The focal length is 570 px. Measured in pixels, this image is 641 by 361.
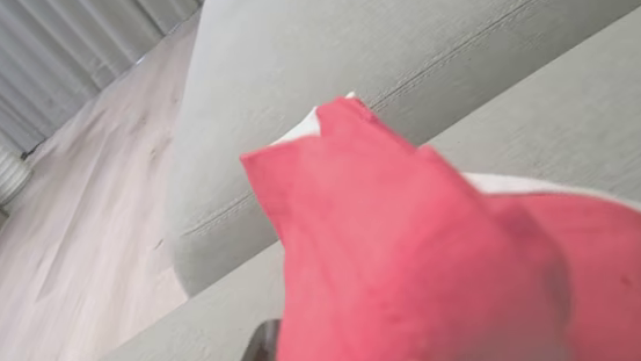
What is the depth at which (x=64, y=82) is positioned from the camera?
145.39 inches

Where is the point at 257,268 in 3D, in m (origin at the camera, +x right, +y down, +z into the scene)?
(-0.039, 0.055, 0.356)

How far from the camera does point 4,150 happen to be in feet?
10.412

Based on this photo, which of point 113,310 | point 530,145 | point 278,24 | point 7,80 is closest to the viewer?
point 530,145

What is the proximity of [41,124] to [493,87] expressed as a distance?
12.733 ft

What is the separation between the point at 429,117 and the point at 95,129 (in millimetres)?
2805

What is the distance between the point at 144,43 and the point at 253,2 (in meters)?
3.004

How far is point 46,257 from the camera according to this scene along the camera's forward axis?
6.494ft

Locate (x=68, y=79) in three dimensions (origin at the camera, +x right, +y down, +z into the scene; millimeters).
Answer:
(-1587, -630, 3690)

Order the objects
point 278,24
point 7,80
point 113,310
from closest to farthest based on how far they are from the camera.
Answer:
point 278,24, point 113,310, point 7,80

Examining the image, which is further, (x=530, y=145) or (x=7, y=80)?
(x=7, y=80)

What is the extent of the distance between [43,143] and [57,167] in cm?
106.3

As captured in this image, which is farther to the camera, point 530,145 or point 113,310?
point 113,310

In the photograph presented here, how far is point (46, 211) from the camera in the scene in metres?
2.426

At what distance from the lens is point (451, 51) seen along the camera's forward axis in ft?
1.602

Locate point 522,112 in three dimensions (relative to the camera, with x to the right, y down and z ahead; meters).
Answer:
(0.100, -0.033, 0.303)

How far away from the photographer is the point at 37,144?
3860 mm

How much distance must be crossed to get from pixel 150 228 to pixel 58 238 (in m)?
0.670

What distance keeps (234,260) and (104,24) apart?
3.407 metres

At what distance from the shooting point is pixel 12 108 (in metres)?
3.737

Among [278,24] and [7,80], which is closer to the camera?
[278,24]

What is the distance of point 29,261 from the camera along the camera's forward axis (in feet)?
6.790

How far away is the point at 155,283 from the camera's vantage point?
4.253ft
